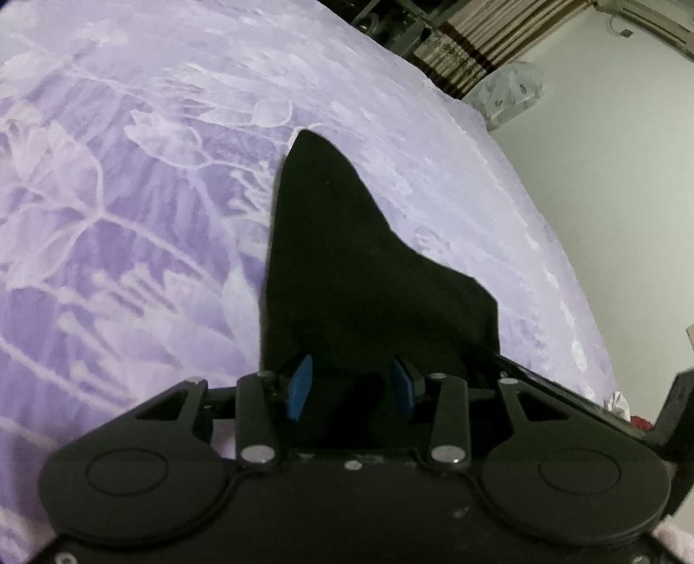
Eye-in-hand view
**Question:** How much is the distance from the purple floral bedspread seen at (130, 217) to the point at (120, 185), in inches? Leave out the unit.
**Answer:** 1.1

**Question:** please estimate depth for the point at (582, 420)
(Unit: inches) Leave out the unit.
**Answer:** 2.5

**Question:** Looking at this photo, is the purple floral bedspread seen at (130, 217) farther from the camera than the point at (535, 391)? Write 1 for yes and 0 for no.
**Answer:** 1

